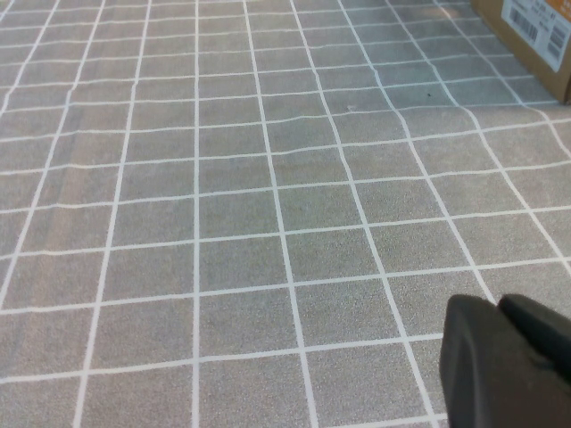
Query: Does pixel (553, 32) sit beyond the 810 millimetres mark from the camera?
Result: No
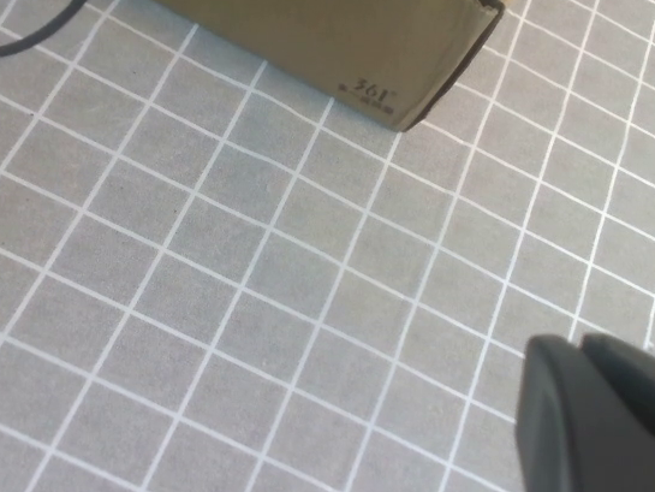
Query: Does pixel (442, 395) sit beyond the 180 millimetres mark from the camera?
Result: Yes
